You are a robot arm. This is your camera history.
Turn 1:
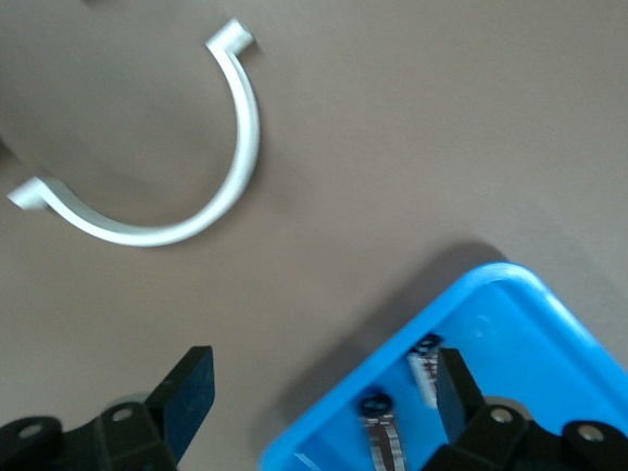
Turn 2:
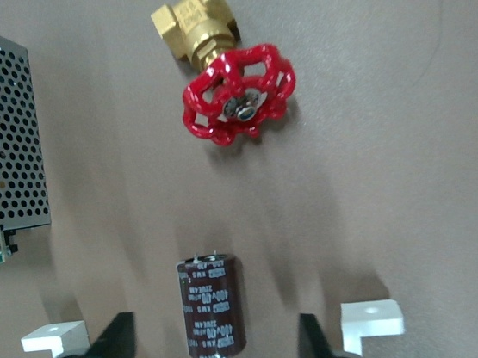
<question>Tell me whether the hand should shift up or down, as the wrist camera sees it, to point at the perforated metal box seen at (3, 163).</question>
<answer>Up.</answer>
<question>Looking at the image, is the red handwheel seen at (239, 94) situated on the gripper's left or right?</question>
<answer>Right.</answer>
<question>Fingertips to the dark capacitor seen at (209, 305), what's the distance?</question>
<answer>Roughly 0.8 inches.</answer>
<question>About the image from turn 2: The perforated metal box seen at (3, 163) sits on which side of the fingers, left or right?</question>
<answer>Left.</answer>
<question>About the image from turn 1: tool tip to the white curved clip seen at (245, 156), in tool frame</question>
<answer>Left by 2.3 inches / up by 3.6 inches / forward by 4.9 inches.</answer>
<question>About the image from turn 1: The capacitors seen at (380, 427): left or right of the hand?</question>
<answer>Right.</answer>
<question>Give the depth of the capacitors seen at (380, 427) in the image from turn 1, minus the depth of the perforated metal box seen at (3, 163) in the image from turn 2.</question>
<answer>5.5 inches.</answer>
